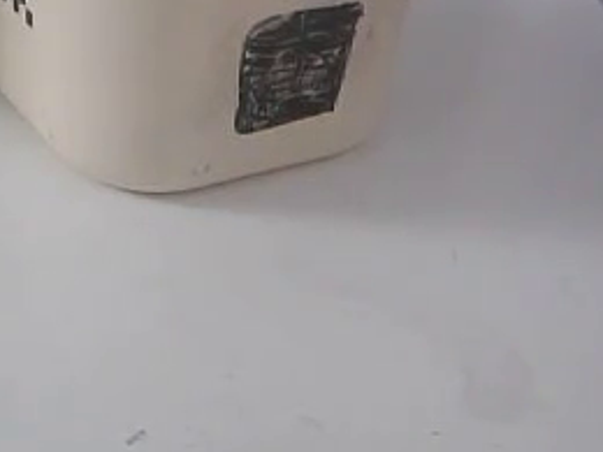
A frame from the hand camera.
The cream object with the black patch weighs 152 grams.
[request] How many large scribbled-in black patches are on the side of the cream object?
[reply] There is one large scribbled-in black patch.
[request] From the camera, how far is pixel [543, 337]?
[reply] ~438 millimeters
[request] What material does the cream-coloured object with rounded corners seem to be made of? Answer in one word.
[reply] Plastic
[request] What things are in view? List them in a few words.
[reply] A cream container, a white surface
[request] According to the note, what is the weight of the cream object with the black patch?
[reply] 152 grams
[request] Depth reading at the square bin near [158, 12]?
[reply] ~417 millimeters
